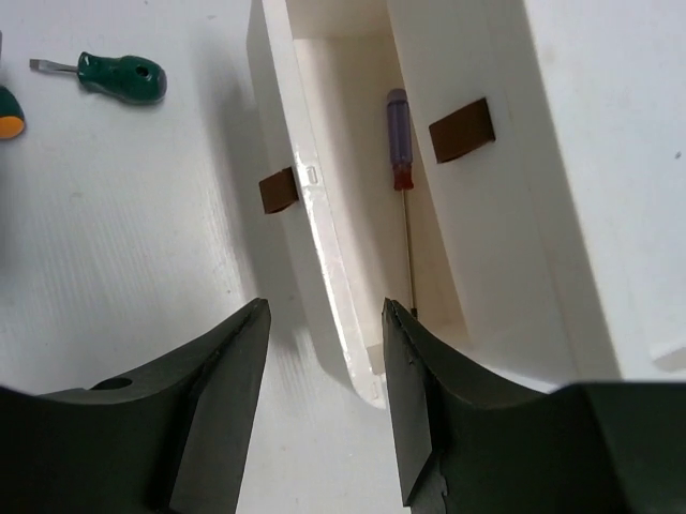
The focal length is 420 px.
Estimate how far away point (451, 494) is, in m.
0.07
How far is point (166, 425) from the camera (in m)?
0.06
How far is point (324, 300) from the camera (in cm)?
23.4
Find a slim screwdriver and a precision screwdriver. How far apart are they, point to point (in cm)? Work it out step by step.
Slim screwdriver: at (397, 107), depth ≈ 30.6 cm
Precision screwdriver: at (132, 79), depth ≈ 31.5 cm
Offset in the image plane ≈ 20.1 cm
Depth offset = 31.5 - 30.6 = 0.9 cm
Total distance = √(offset in the image plane² + depth offset²) = √(20.1² + 0.9²) = 20.1 cm
